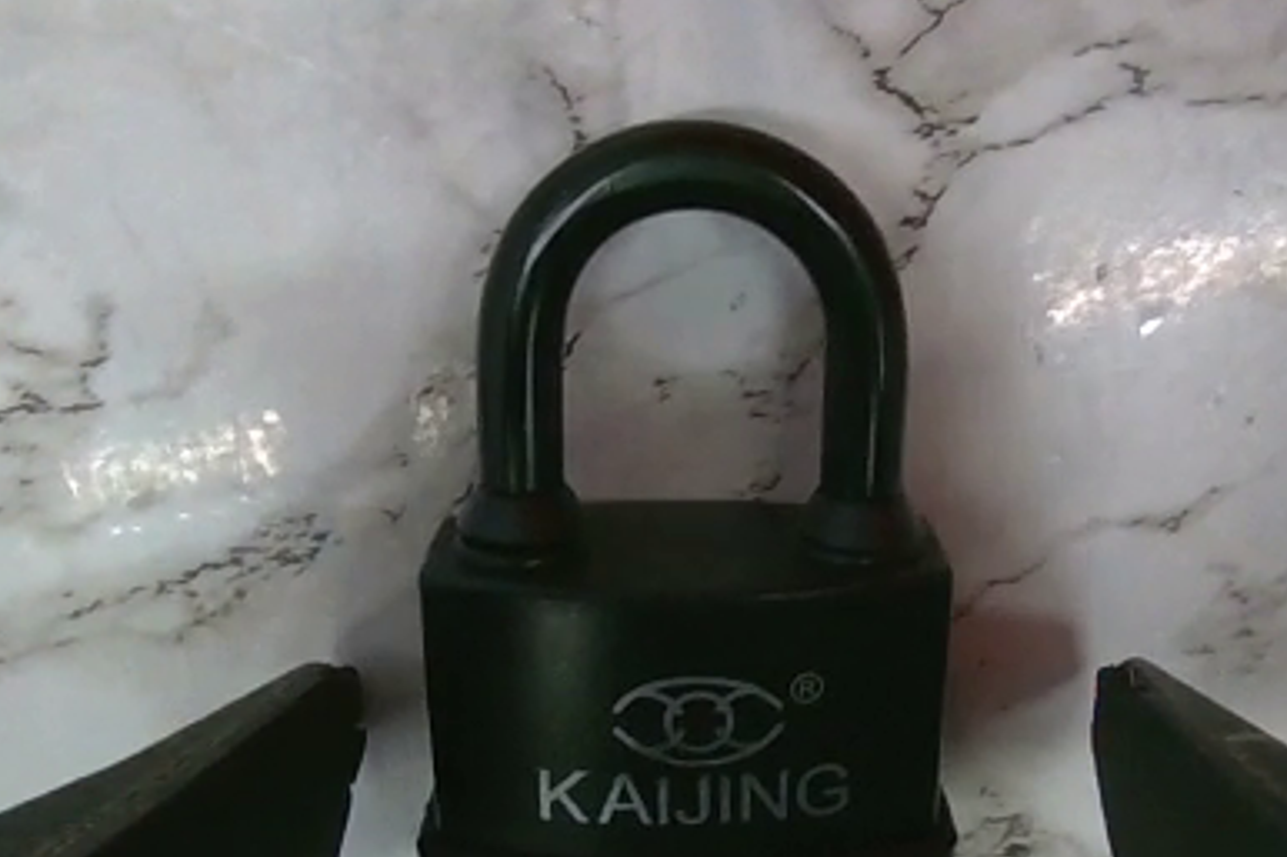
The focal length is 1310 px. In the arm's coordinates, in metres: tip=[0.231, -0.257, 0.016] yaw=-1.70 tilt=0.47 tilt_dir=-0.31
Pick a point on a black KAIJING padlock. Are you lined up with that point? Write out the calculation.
Black KAIJING padlock: at (688, 691)
Where the gripper would land: (719, 690)
Offset right in the picture ~ -0.005 m
Offset up in the picture ~ 0.012 m
Picture right, in the arm's axes = (cos(yaw), sin(yaw)) = (cos(-1.70), sin(-1.70)) = (-0.129, -0.992)
Picture up, in the arm's axes = (-sin(yaw), cos(yaw)) = (0.992, -0.129)
Move = offset right * picture right + offset up * picture up = -0.005 * (-0.129, -0.992) + 0.012 * (0.992, -0.129) = (0.013, 0.003) m
Target = tip + move = (0.231, -0.257) + (0.013, 0.003) = (0.244, -0.254) m
Length of the move = sqrt(0.013**2 + 0.003**2) = 0.013 m
Lined up (within 0.02 m)? 0.013 < 0.02, so yes
